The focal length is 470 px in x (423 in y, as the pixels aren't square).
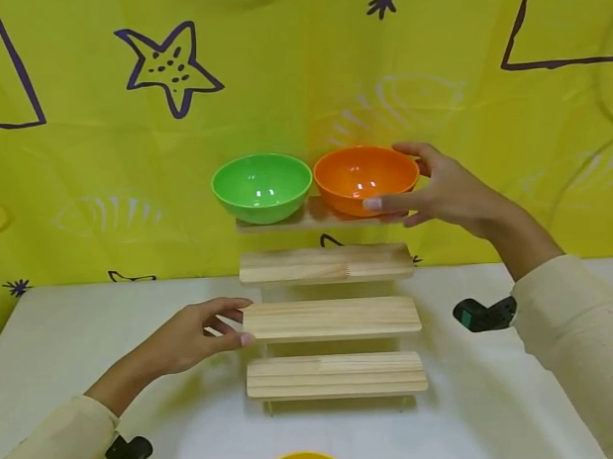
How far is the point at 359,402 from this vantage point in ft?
1.814

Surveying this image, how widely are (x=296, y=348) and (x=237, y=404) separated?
0.533 feet

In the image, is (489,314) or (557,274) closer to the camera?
(557,274)

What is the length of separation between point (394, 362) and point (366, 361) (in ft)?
0.101

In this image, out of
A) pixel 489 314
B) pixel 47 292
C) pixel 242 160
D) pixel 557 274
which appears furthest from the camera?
pixel 47 292

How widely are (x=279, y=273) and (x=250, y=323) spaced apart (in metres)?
0.072

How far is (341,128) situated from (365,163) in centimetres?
5.2

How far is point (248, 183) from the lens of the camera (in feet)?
1.781

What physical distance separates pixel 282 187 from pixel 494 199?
222mm

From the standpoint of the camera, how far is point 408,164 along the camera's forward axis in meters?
0.543

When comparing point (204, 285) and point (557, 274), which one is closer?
point (557, 274)

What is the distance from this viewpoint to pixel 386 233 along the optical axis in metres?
0.690

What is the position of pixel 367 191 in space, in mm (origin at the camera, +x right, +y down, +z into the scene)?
(69, -49, 555)

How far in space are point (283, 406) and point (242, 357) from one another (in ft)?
0.312

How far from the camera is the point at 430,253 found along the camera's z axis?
28.11 inches

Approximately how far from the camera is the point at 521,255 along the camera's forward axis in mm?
432

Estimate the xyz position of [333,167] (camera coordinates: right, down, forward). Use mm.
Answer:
(31, -81, 564)

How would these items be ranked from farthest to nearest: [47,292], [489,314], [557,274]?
[47,292], [489,314], [557,274]

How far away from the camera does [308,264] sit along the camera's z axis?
21.74 inches

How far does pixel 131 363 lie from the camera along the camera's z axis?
1.487ft

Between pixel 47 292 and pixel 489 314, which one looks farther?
pixel 47 292

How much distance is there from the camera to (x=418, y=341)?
62.2cm

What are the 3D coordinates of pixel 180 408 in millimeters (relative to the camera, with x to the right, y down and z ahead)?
(-154, 243, 546)
